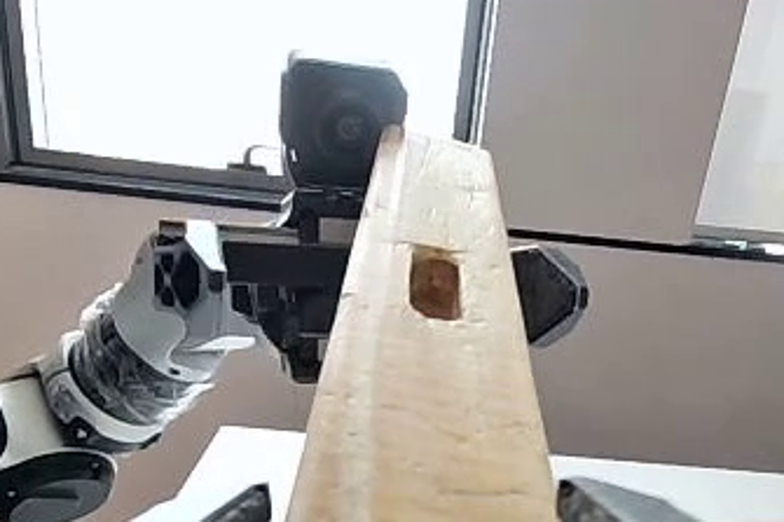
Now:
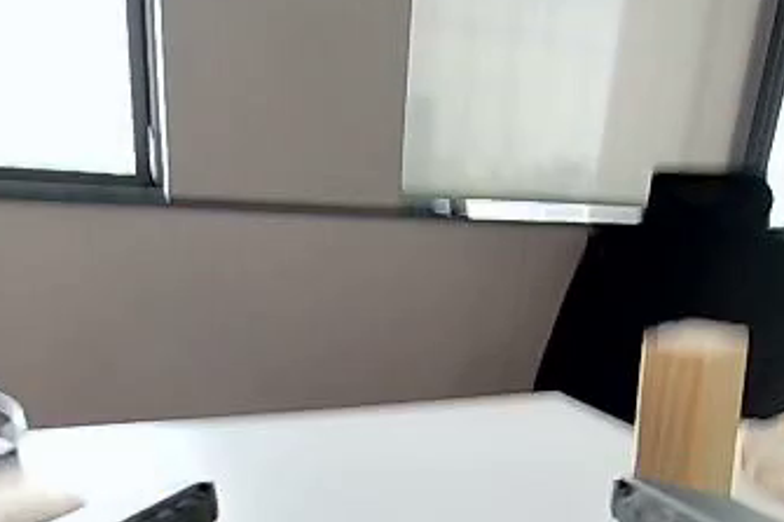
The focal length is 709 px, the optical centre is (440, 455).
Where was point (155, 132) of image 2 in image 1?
hidden
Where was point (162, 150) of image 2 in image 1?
hidden
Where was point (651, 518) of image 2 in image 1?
on the gripper
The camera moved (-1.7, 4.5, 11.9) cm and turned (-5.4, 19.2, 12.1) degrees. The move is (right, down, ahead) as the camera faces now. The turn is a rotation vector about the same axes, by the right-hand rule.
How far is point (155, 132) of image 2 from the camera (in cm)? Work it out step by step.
Same point in image 1: hidden, so can't triangulate
Depth by eye ≈ 110.1 cm
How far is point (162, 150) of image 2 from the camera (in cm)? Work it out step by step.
Same point in image 1: hidden, so can't triangulate
Depth by eye ≈ 109.0 cm
